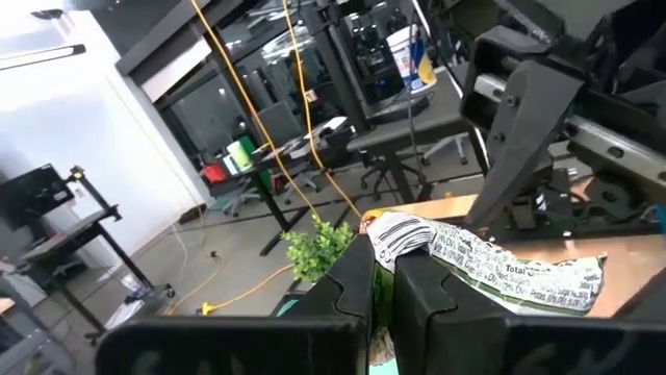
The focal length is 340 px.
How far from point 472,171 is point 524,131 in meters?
2.742

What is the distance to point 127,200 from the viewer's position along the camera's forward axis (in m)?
4.491

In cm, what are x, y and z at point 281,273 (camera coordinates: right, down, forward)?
(-42.7, 64.8, 264.0)

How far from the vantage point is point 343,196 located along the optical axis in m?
3.385

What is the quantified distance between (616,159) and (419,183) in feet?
9.272

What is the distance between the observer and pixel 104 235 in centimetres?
295.3

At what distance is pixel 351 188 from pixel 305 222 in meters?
0.618

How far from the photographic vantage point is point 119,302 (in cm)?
324.7

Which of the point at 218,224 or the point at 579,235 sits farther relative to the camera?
the point at 218,224

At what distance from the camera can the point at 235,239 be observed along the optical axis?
376.2cm

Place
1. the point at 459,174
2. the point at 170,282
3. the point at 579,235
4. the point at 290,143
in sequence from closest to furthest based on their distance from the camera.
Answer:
the point at 579,235 < the point at 290,143 < the point at 459,174 < the point at 170,282

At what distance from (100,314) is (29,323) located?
88.2cm

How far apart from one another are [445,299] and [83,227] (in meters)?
3.269

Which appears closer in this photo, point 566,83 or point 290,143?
point 566,83

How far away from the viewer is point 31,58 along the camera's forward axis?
3.593 metres

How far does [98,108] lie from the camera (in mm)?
4193

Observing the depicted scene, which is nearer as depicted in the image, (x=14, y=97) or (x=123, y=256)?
(x=123, y=256)

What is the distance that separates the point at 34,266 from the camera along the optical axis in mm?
2506

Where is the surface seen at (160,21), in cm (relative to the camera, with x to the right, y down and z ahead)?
(-195.5, -188.8, 372.0)

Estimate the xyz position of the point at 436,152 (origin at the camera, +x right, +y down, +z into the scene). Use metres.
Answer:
(0.982, -0.372, 3.287)

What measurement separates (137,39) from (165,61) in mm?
414

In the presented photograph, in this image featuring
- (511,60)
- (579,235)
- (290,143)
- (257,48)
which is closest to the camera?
(511,60)

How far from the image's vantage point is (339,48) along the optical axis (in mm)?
985
